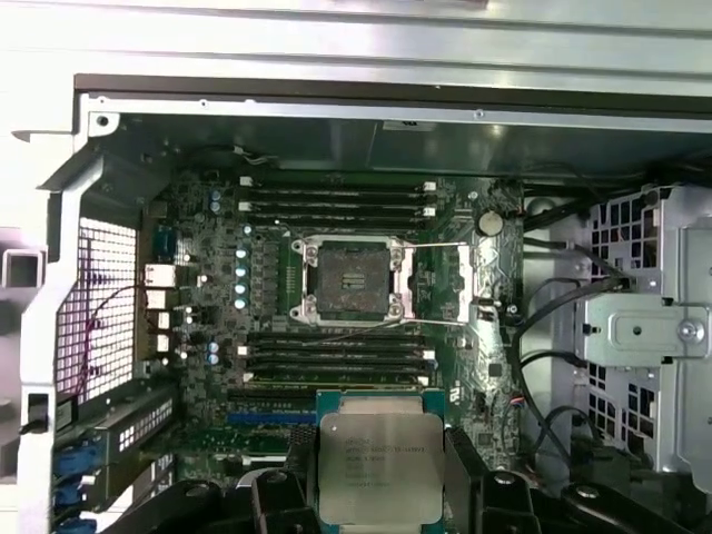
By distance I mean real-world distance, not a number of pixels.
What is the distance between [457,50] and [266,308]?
0.284 m

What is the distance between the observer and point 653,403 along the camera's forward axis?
0.298 m

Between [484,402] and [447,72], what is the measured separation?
289 mm

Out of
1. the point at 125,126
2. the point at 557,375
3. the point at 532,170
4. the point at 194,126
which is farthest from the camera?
the point at 557,375

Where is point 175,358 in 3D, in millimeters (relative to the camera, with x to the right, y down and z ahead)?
(-146, 72, 361)

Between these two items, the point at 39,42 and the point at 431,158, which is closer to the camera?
the point at 431,158

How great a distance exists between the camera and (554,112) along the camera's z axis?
221 millimetres

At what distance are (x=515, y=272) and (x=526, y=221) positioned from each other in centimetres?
4.7

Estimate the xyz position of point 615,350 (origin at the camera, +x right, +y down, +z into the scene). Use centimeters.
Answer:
(17.3, 5.3, 29.0)

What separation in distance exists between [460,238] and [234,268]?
189 mm

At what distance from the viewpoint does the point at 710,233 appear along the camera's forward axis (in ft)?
0.966

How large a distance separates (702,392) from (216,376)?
1.162ft

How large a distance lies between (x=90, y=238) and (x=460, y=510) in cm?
24.9

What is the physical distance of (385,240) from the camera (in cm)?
36.7

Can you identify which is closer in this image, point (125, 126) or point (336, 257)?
point (125, 126)

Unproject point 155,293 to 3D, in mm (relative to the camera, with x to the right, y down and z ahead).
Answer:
(-151, 16, 335)

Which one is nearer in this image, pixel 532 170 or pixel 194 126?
pixel 194 126

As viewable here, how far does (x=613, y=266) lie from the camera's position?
1.141ft

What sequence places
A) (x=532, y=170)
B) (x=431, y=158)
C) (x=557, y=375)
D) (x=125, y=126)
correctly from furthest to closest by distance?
1. (x=557, y=375)
2. (x=532, y=170)
3. (x=431, y=158)
4. (x=125, y=126)

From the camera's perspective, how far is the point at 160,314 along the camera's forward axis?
34.7 centimetres

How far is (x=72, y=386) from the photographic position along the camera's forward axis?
23.7 cm

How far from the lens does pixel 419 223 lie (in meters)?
0.366

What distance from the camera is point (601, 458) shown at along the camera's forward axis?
299mm
